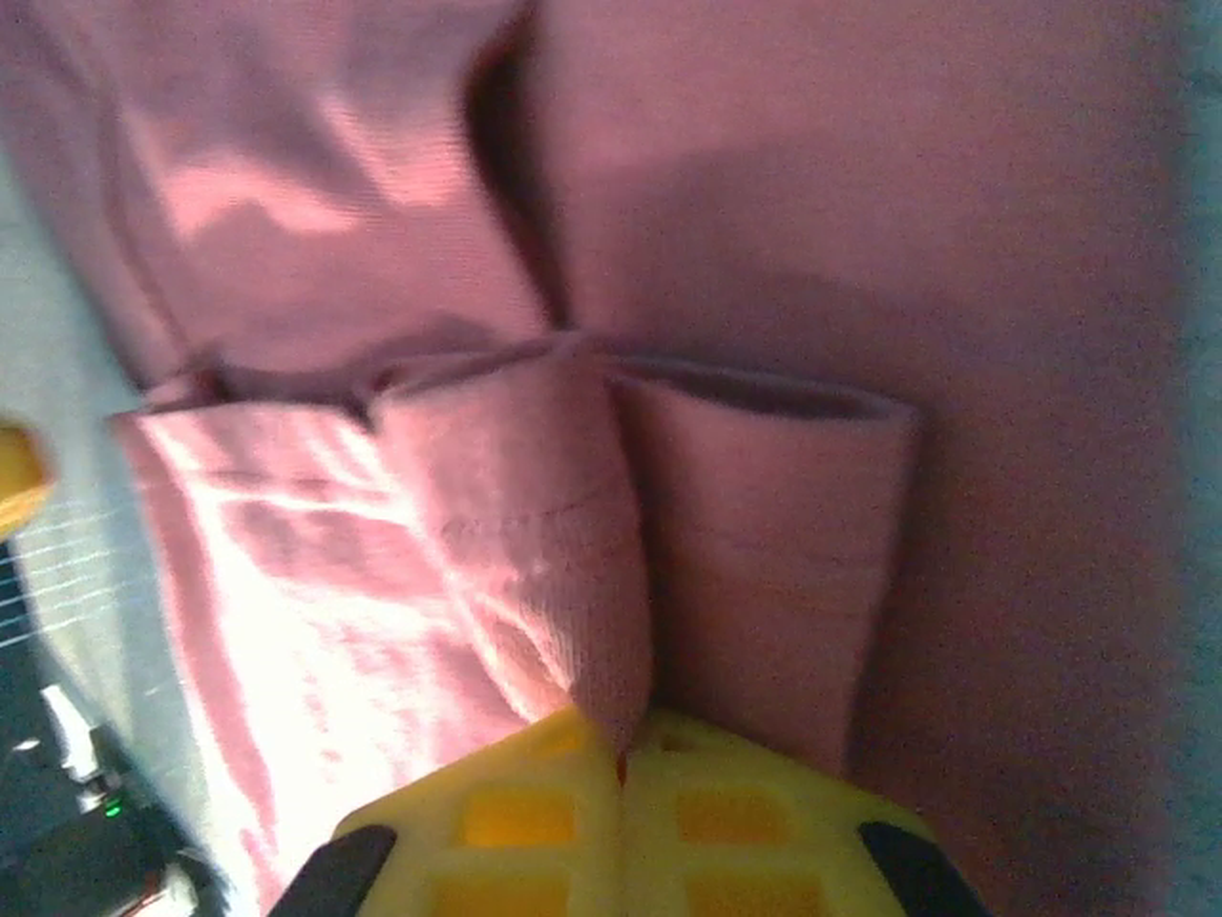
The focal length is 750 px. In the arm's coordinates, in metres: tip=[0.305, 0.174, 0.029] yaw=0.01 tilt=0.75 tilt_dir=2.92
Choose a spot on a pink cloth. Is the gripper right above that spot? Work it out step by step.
Pink cloth: at (905, 199)
Spot straight below the gripper: (687, 698)
Gap right in the image ≈ 0.023 m
Gap up in the image ≈ 0.064 m
Image right, in the arm's axes = (cos(yaw), sin(yaw)) = (cos(0.01), sin(0.01)) = (1.000, 0.010)
Image up, in the arm's axes = (-sin(yaw), cos(yaw)) = (-0.010, 1.000)
Move = gap right * image right + gap up * image up = 0.023 * (1.000, 0.010) + 0.064 * (-0.010, 1.000) = (0.022, 0.064) m
Goal = tip + move = (0.305, 0.174) + (0.022, 0.064) = (0.327, 0.238) m
Length of the move = sqrt(0.022^2 + 0.064^2) = 0.068 m
Lined up (within 0.02 m)? 0.068 >= 0.02, so no
